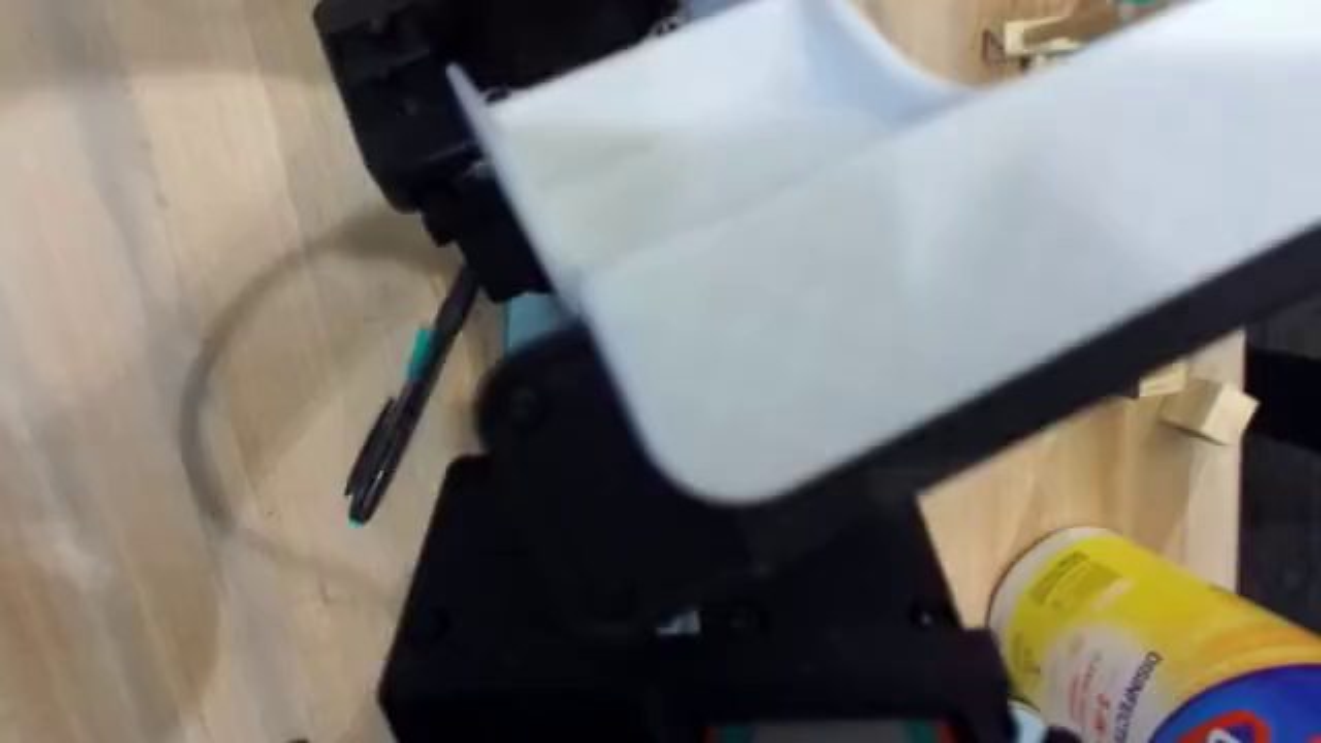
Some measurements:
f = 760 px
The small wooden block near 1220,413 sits 419 mm from the camera.
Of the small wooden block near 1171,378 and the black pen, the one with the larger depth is the small wooden block.
